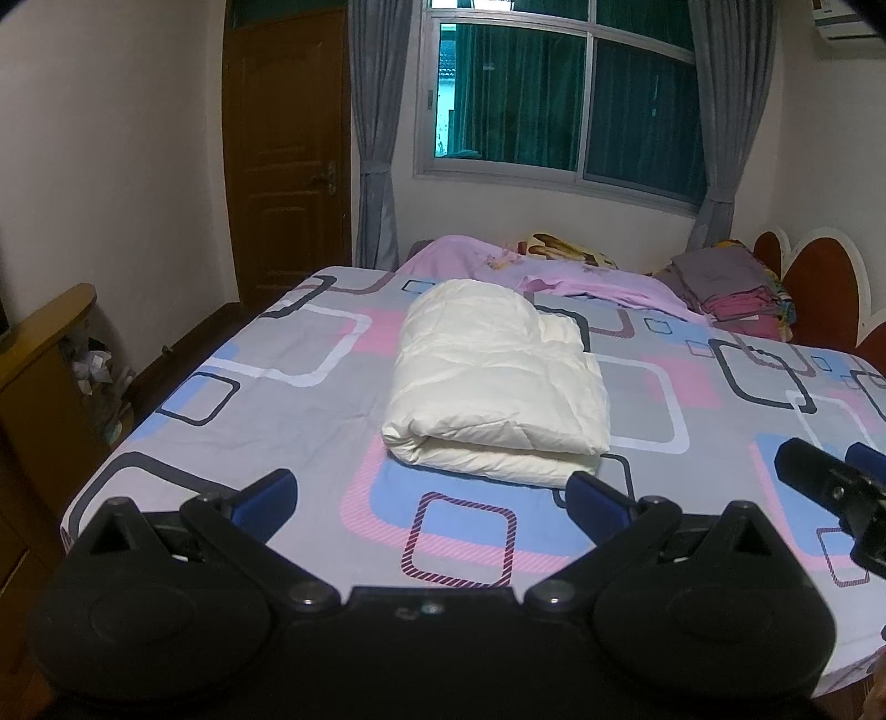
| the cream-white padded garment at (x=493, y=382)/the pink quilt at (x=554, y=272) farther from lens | the pink quilt |
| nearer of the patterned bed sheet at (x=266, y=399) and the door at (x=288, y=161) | the patterned bed sheet |
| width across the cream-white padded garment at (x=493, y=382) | 25.7 cm |
